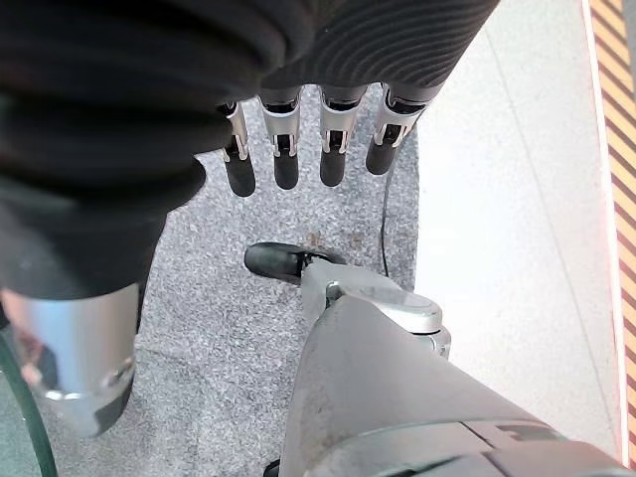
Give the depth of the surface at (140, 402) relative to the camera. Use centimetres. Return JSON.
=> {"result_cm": 62.4}
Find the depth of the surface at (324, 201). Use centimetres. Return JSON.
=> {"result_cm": 64.8}
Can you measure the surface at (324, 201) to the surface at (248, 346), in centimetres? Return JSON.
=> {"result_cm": 33.3}
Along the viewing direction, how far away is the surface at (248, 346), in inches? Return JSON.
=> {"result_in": 25.0}
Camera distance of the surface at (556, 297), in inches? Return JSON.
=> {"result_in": 27.7}
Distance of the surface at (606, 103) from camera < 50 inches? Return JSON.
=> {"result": true}
